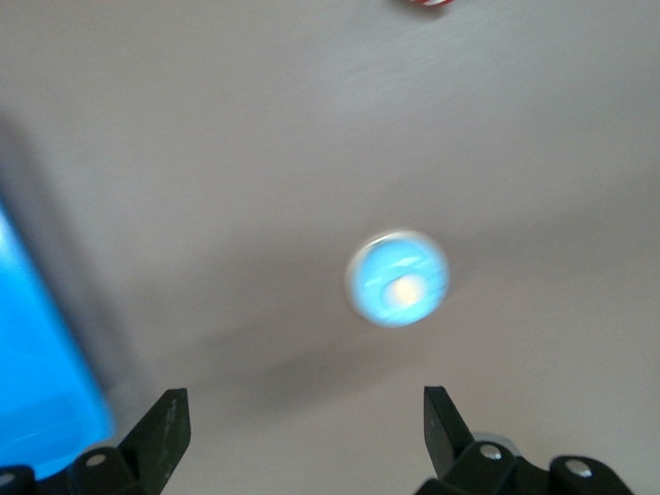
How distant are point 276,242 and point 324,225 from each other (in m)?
0.04

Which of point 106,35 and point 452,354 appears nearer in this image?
point 106,35

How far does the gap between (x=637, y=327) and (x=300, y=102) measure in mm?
295

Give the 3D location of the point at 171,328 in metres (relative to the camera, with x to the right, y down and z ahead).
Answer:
(-0.119, 0.059, 0.294)

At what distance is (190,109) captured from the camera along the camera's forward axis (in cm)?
26.0

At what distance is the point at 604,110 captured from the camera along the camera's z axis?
0.26m

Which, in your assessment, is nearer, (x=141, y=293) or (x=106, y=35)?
(x=106, y=35)

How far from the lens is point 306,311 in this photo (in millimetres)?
292

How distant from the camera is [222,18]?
0.813 feet

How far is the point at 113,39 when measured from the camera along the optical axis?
25.0cm

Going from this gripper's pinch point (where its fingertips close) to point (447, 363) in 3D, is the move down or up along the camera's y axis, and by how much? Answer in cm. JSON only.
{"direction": "down", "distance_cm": 2.7}

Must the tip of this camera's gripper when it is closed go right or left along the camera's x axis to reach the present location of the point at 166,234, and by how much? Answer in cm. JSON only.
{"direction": "left", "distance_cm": 10.5}

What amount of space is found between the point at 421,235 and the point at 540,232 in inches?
3.34

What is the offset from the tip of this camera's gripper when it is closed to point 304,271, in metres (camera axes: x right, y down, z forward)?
(-0.009, -0.044, 0.121)

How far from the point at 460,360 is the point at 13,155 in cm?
34.6

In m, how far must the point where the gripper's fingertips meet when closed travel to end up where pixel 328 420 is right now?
0.17

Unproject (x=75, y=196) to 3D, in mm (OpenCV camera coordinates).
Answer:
(-176, -36, 272)

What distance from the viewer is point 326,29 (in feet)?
0.82

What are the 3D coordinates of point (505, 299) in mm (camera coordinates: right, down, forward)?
(127, 37, 291)

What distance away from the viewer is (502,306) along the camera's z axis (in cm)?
29.2

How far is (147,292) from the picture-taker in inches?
11.32

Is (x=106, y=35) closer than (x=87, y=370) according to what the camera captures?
Yes

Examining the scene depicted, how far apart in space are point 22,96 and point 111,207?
0.289 feet

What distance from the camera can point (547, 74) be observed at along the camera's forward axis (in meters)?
0.26

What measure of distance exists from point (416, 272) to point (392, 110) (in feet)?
0.36
